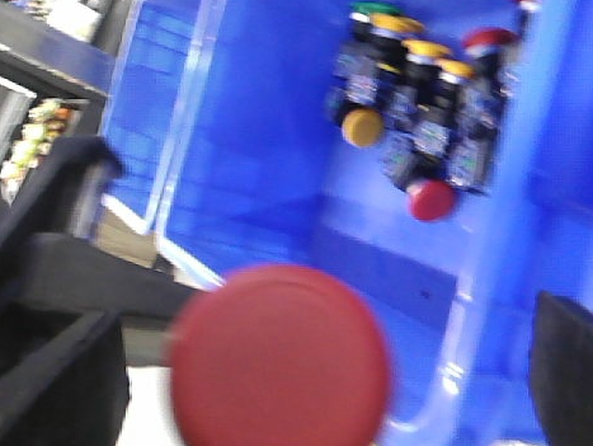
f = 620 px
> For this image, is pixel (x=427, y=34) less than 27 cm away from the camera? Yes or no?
no
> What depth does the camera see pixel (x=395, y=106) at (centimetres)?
Depth: 52.7 cm.
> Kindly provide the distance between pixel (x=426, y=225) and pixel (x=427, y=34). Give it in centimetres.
18.1 cm or so.
